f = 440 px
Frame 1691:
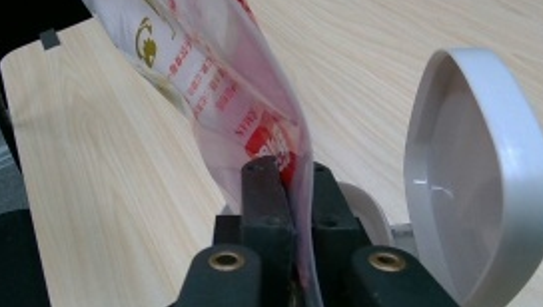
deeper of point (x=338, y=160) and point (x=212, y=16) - point (x=338, y=160)
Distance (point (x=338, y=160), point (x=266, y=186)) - 251 millimetres
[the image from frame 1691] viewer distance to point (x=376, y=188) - 318 millimetres
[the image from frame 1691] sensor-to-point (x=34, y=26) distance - 1141 millimetres
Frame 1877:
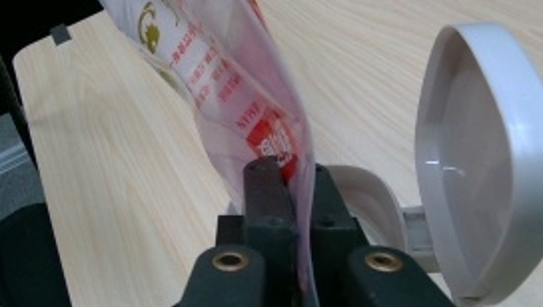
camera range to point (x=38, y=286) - 380 millimetres
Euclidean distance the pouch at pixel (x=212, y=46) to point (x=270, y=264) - 70 millimetres
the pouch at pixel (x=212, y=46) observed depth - 125 millimetres
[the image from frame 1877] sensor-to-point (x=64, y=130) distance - 410 millimetres
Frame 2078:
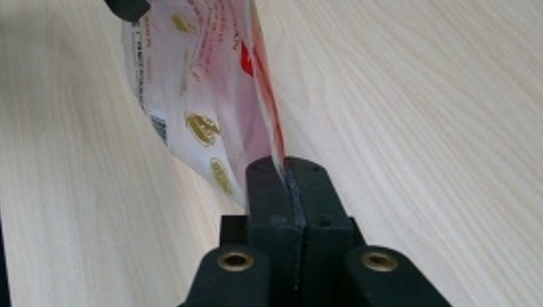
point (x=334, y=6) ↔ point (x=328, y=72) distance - 81 millimetres
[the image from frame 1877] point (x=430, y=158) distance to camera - 175 millimetres
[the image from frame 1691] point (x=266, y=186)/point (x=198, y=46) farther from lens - point (x=198, y=46)
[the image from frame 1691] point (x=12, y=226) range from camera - 430 millimetres
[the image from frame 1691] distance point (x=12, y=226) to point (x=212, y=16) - 418 millimetres
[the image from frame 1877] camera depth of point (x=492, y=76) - 109 millimetres
